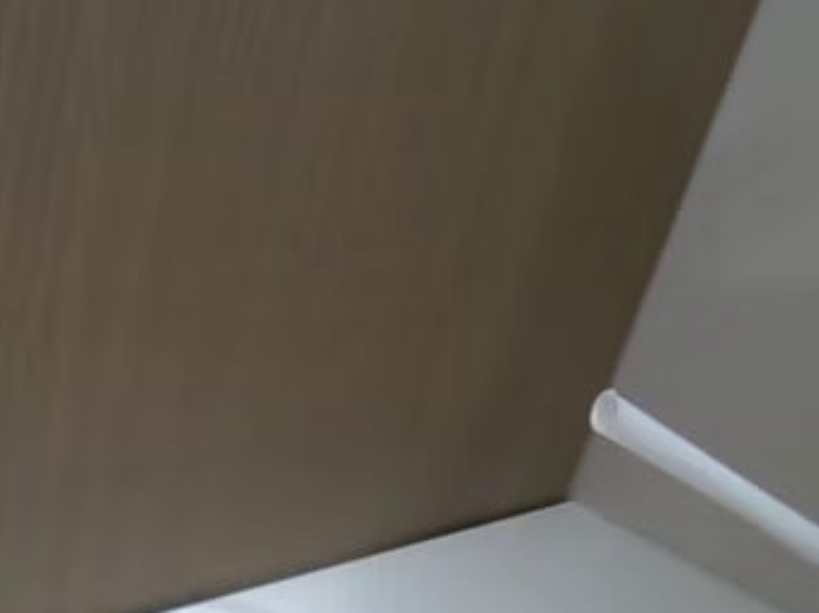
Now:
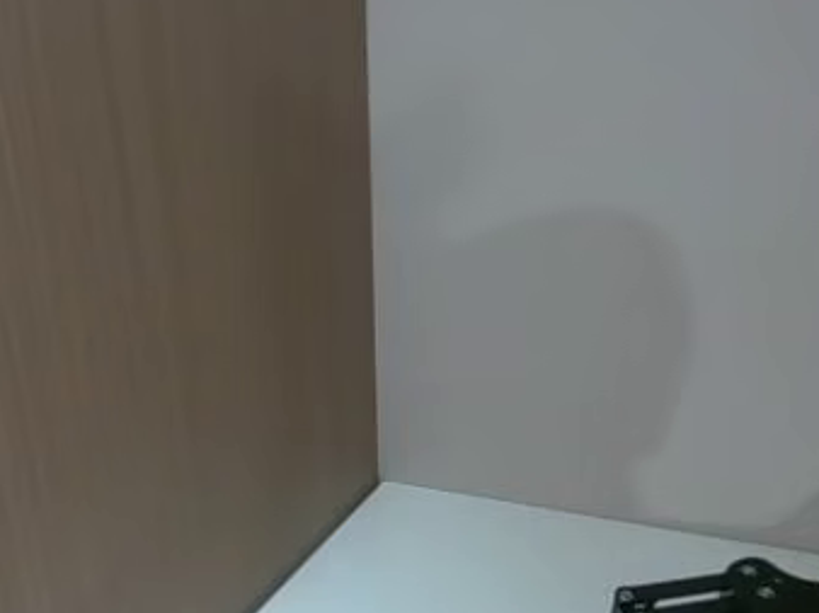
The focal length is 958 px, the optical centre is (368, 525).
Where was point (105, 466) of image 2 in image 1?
[422, 281]
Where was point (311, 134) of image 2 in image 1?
[728, 60]
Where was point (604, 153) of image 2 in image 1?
out of view
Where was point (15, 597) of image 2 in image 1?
[296, 360]
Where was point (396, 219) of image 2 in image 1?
[777, 194]
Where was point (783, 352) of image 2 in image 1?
out of view
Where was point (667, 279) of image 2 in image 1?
out of view
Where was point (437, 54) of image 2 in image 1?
out of view
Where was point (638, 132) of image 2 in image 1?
out of view
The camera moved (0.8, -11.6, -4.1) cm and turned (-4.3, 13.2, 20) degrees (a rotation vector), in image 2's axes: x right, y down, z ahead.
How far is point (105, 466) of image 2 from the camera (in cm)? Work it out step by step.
In image 1: (422, 281)
Lens distortion: small
Without the rotation = (422, 281) rotated by (4.3, -13.2, -20) degrees = (98, 232)
Parallax in y = 232 − 466 = -234 px
Pixels from centre = 232 − 525 = -293 px
Depth = (focal length × move down − pixels from centre × move ahead) / parallax = (958 × (-11.6) − (-293) × (-4.1)) / (-234) = (-11112.8 − 1201.3) / (-234) = -12314.1 / (-234) = 52.6 cm
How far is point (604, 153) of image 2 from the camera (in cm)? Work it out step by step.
In image 1: out of view, so can't triangulate
Depth ≈ 66.6 cm
